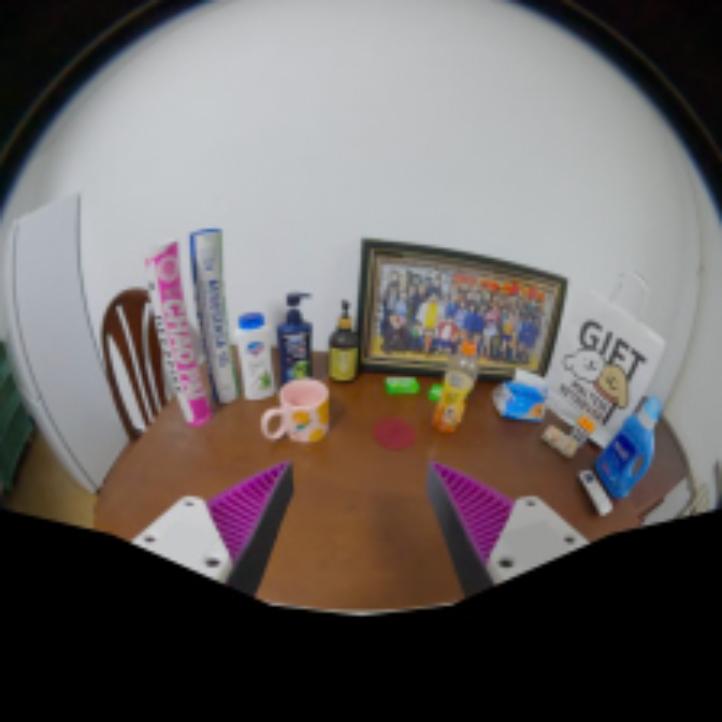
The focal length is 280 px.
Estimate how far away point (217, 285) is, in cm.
50.4
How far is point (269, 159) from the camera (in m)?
0.60
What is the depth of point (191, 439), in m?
0.51
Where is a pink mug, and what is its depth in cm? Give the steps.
Position in the image: (298, 398)
Opposite edges: (269, 410), (327, 410)
Size in the image = 327 - 269 = 58 px
Real size: about 11.1 cm
Depth = focal length * real size / size in the image = 280 * 11.1 / 58 = 53.6 cm
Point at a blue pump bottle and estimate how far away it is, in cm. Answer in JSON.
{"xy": [298, 333], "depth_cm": 60.8}
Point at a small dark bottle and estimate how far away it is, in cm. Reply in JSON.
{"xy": [343, 343], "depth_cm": 67.8}
